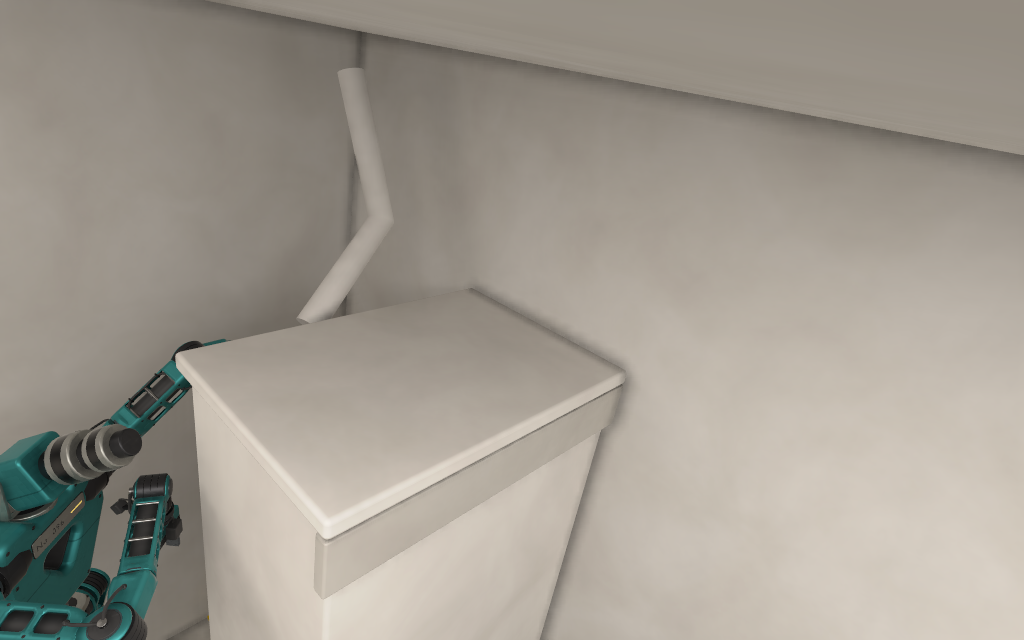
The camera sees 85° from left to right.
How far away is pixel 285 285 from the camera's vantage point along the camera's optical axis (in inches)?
77.69

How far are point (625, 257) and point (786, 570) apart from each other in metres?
0.770

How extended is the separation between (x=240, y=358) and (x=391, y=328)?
35.1 cm

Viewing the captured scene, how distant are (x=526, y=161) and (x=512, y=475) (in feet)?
2.618

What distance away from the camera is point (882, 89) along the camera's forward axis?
0.471ft

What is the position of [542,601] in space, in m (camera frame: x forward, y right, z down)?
(1.670, 0.091, 0.842)

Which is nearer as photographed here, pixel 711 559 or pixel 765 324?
pixel 765 324

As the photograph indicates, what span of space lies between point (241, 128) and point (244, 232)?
0.322 m

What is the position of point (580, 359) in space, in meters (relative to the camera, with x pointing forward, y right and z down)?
(1.391, 0.171, 0.098)

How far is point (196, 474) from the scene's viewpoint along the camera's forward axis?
6.621ft

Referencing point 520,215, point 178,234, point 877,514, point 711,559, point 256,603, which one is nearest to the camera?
point 877,514

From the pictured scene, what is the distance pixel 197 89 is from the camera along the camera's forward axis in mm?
1532

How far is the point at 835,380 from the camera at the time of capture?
1065 mm

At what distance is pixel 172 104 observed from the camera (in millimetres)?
1504

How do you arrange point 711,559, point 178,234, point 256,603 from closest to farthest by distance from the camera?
point 256,603
point 711,559
point 178,234

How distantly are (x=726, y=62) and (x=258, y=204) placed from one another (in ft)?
6.144

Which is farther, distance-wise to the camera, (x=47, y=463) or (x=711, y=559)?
(x=711, y=559)

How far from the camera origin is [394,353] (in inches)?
49.51

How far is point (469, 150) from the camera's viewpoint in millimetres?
1589

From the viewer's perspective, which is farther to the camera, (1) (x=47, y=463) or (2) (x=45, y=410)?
(2) (x=45, y=410)

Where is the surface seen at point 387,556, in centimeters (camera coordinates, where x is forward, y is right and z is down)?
(93.6, -20.9, 39.7)

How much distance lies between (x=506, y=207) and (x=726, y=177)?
1.997ft

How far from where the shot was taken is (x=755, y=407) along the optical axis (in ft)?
3.872
